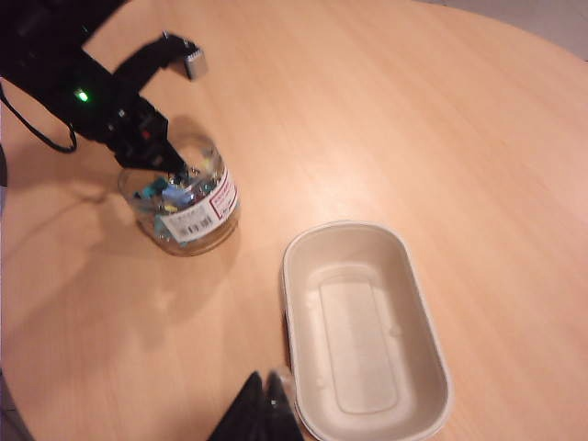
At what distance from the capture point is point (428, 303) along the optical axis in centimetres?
39.5

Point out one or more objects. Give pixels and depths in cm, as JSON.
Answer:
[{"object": "jar", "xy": [188, 207], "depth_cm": 38.5}, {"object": "paper box", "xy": [363, 332], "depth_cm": 38.1}]

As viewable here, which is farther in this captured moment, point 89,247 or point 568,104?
point 568,104

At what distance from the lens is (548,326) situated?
1.234ft

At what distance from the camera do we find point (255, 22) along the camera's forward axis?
2.342ft

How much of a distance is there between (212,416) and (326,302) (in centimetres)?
13.9

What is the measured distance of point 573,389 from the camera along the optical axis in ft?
1.126

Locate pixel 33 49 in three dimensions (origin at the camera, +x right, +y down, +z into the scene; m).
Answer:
(-0.192, -0.123, 0.303)

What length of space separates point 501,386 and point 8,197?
1.846 ft

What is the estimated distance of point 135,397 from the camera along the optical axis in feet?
1.174

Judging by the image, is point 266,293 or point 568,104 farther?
point 568,104

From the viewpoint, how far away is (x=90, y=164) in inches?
20.77

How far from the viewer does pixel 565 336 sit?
370 millimetres

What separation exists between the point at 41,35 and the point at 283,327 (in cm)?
30.2

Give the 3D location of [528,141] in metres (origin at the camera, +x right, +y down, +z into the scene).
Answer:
(0.282, -0.096, 0.517)

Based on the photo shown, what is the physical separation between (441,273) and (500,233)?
3.26 inches

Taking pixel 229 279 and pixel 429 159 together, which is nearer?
pixel 229 279

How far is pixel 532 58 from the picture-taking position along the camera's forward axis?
616 millimetres
